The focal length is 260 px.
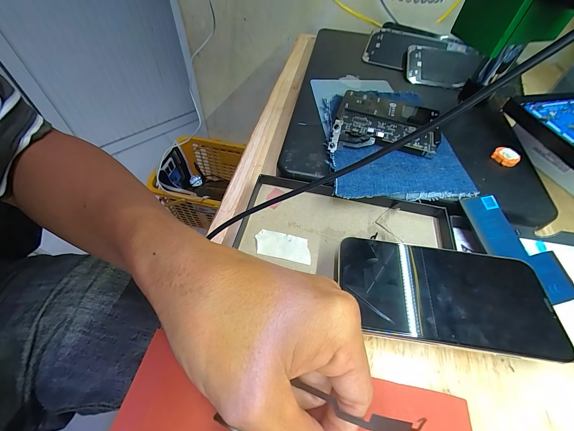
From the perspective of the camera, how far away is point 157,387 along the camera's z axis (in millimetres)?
151

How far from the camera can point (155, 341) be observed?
0.164m

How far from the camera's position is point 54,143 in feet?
0.698

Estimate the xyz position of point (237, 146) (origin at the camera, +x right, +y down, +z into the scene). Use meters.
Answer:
(-0.156, -0.215, 0.810)

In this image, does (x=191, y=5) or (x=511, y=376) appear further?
(x=191, y=5)

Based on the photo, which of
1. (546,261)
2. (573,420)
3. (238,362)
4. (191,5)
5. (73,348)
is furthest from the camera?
(191,5)

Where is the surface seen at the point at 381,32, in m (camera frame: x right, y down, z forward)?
(0.137, -0.264, 0.372)

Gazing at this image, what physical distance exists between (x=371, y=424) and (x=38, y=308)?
0.356 meters

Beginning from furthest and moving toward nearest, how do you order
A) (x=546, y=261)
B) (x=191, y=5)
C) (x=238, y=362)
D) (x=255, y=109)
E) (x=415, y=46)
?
(x=255, y=109)
(x=191, y=5)
(x=415, y=46)
(x=546, y=261)
(x=238, y=362)

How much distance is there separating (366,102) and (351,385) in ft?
0.887

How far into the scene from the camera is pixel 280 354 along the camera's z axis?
0.346ft

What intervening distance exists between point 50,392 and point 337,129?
0.427 meters

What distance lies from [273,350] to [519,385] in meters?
0.175

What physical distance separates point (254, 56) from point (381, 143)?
48.4cm

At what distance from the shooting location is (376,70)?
0.356 metres

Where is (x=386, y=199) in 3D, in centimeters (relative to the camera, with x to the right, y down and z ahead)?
(9.1, -1.4, 23.6)

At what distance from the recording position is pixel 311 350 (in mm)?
107

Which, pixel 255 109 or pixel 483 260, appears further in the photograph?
pixel 255 109

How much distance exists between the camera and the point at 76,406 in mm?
299

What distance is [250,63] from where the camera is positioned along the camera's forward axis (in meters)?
0.612

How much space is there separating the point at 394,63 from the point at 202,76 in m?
0.506

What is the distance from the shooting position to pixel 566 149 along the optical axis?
23.1cm
